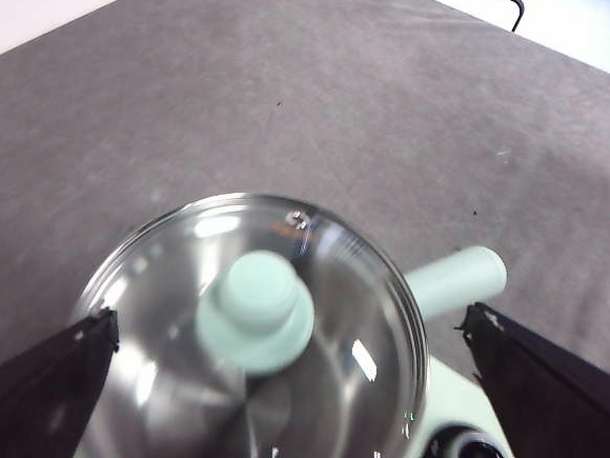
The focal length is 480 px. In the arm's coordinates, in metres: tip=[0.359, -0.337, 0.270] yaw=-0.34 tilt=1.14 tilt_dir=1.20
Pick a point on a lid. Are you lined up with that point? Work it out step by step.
Lid: pixel (271, 334)
Where the gripper would land if lowered vertically: (284, 445)
Error right in the picture ≈ -0.007 m
Error up in the picture ≈ 0.032 m
Picture right, in the arm's axes = (cos(yaw), sin(yaw)) = (cos(-0.34), sin(-0.34)) = (0.943, -0.333)
Picture up, in the arm's axes = (-sin(yaw), cos(yaw)) = (0.333, 0.943)
Move = error right · picture right + error up · picture up = -0.007 · (0.943, -0.333) + 0.032 · (0.333, 0.943) = (0.004, 0.033) m
New position = tip + move = (0.359, -0.337) + (0.004, 0.033) = (0.363, -0.304) m
Distance to move = √(0.004² + 0.033²) = 0.033 m
Lined up (within 0.02 m)? 0.033 ≥ 0.02, so no
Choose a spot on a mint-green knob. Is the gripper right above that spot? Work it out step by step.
Mint-green knob: pixel (256, 310)
Where the gripper would land if lowered vertically: (284, 445)
Error right in the picture ≈ -0.013 m
Error up in the picture ≈ 0.033 m
Picture right, in the arm's axes = (cos(yaw), sin(yaw)) = (cos(-0.34), sin(-0.34)) = (0.943, -0.333)
Picture up, in the arm's axes = (-sin(yaw), cos(yaw)) = (0.333, 0.943)
Move = error right · picture right + error up · picture up = -0.013 · (0.943, -0.333) + 0.033 · (0.333, 0.943) = (-0.001, 0.035) m
New position = tip + move = (0.359, -0.337) + (-0.001, 0.035) = (0.358, -0.302) m
Distance to move = √((-0.001)² + 0.035²) = 0.035 m
Lined up (within 0.02 m)? 0.035 ≥ 0.02, so no
